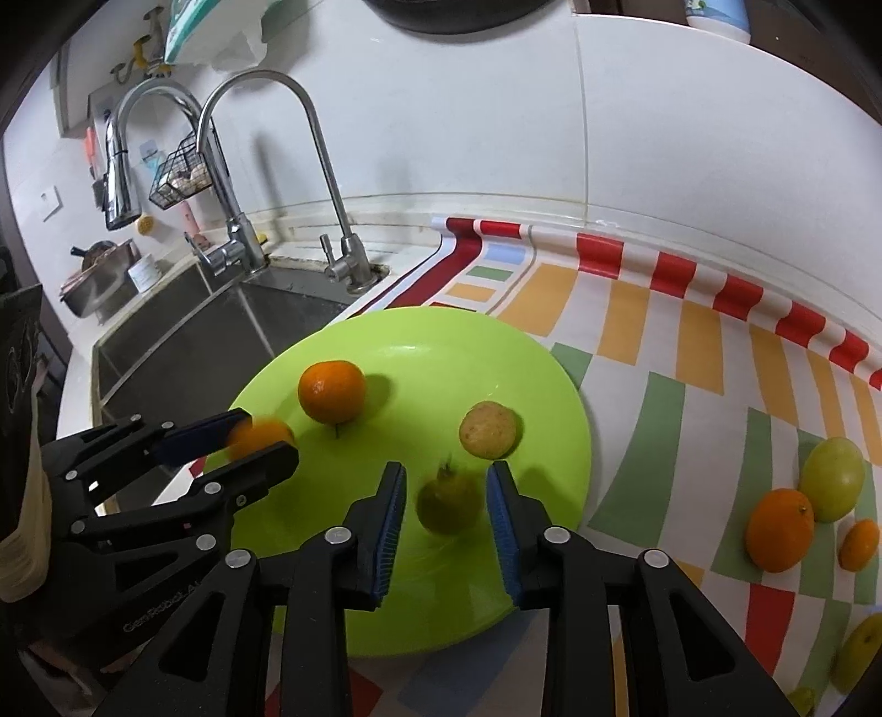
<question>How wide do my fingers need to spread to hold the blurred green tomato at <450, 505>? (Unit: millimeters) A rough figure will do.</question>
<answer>26 millimeters</answer>
